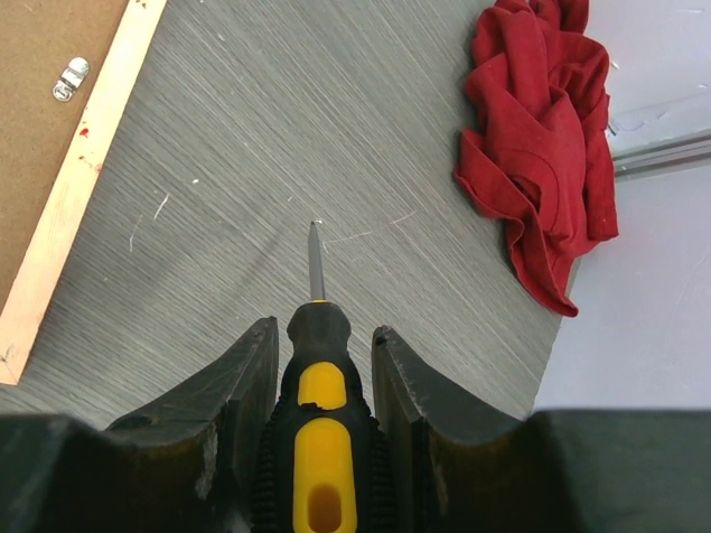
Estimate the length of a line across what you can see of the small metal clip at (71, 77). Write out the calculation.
True size ≈ 2.4 cm
Edge pixels: (57, 99), (84, 59)
Apparent size = sqrt((84 - 57)^2 + (99 - 59)^2) = 48 px
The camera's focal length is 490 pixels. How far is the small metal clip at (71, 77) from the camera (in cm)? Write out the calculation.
Distance = focal length * true size / apparent size = 490 * 2.4 / 48 = 24.5 cm
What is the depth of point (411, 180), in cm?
38.0
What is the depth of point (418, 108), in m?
0.391
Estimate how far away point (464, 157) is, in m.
0.400
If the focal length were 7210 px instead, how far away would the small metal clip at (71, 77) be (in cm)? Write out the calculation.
Distance = focal length * true size / apparent size = 7210 * 2.4 / 48 = 360.5 cm
